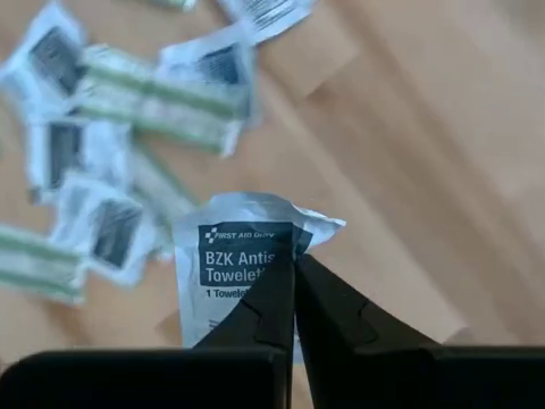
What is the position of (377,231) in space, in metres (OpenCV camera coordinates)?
(0.054, 0.014, 0.190)

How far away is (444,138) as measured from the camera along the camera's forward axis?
184 millimetres

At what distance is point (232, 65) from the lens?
184mm

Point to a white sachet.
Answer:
(246, 252)

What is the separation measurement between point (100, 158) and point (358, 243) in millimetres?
142

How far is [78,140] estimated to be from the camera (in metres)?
0.190

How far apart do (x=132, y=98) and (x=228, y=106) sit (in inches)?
1.99

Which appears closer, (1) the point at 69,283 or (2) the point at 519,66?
(2) the point at 519,66

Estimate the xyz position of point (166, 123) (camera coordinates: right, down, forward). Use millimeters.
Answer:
(-55, -42, 188)

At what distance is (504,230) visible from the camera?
0.187m

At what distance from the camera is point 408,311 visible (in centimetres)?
19.4

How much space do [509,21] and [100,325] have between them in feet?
0.860

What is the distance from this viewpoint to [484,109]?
7.16 inches

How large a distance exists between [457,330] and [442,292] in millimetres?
22

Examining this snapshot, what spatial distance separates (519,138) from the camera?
0.182m

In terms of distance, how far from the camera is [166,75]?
0.187m
